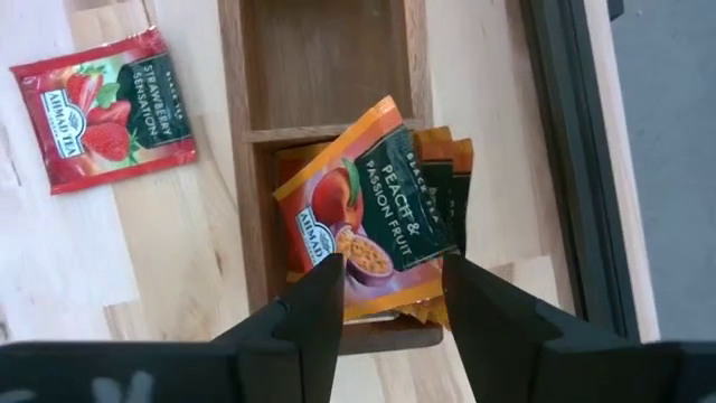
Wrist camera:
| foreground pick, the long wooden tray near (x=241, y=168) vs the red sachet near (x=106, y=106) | The long wooden tray |
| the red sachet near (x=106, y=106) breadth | 3 in |
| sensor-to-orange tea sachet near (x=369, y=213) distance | 5 in |
